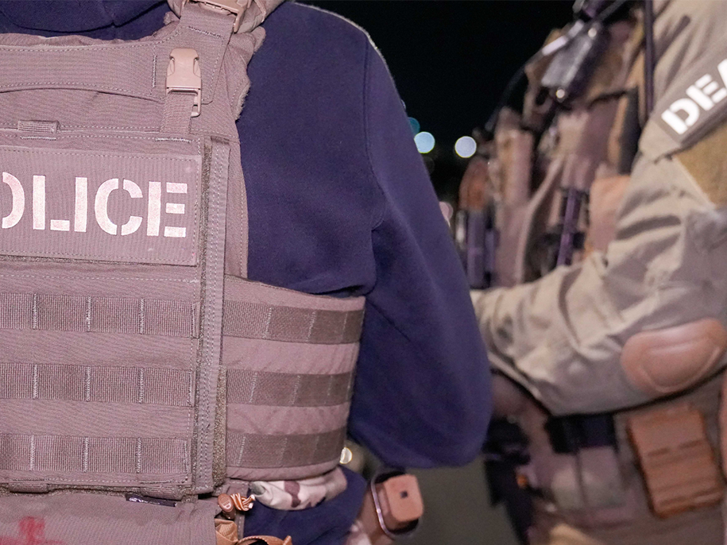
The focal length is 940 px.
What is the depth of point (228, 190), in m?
0.658
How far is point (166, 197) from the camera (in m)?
0.653
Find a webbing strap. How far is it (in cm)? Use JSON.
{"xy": [210, 319], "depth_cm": 66.1}
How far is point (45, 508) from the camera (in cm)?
66.8
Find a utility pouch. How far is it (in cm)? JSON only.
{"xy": [676, 460], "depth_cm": 99.2}
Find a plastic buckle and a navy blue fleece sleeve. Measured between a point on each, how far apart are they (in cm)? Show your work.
Plastic buckle: pixel (185, 75), depth ≈ 64.8 cm
Navy blue fleece sleeve: pixel (415, 310), depth ≈ 75.4 cm
Gap across the image ≈ 23.1 cm
Depth gap = 75.4 - 64.8 = 10.6 cm
Distance = √(gap across the image² + depth gap²) = √(23.1² + 10.6²) = 25.4 cm
